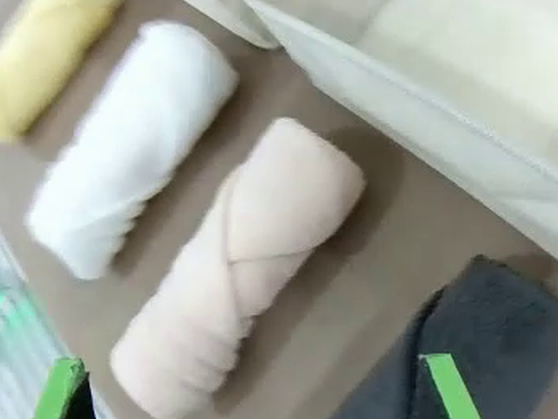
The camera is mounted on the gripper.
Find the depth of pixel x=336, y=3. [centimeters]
approx. 40.3 cm
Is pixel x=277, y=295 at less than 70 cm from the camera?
yes
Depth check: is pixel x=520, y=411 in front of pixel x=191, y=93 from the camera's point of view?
yes
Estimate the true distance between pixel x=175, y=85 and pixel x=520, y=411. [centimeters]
approx. 32.5 cm
